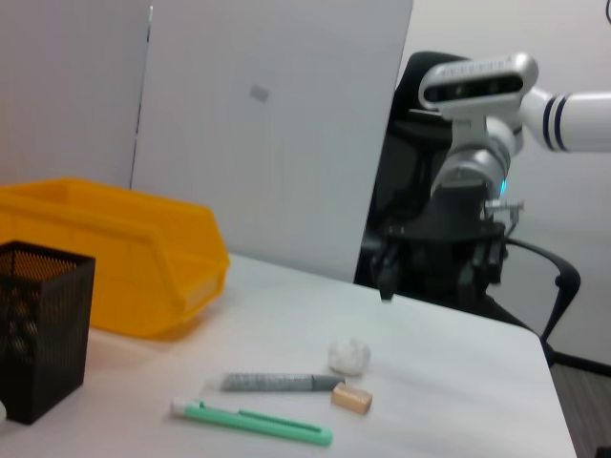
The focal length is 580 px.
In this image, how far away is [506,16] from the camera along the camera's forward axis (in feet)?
7.32

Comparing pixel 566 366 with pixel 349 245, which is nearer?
pixel 349 245

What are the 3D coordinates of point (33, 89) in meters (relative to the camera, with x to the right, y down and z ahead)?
(-0.304, -0.164, 0.675)

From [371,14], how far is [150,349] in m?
0.57

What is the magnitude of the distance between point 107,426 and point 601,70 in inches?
91.99

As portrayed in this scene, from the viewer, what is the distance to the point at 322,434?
449 millimetres

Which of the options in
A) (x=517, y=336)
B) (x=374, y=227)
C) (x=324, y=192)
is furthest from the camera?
(x=374, y=227)

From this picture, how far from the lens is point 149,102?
0.93m

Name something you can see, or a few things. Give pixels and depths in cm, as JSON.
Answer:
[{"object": "eraser", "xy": [350, 398], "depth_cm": 50.7}]

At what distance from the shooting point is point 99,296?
565mm

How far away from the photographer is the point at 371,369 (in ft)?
1.97

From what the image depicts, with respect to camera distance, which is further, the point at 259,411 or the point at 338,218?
the point at 338,218

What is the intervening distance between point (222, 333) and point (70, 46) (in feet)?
1.34

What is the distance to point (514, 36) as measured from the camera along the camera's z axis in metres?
2.24

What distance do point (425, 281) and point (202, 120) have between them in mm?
1177

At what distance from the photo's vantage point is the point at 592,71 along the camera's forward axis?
7.313 ft

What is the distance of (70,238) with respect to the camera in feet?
1.82

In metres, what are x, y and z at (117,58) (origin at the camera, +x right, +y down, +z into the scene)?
(-0.259, -0.248, 0.840)
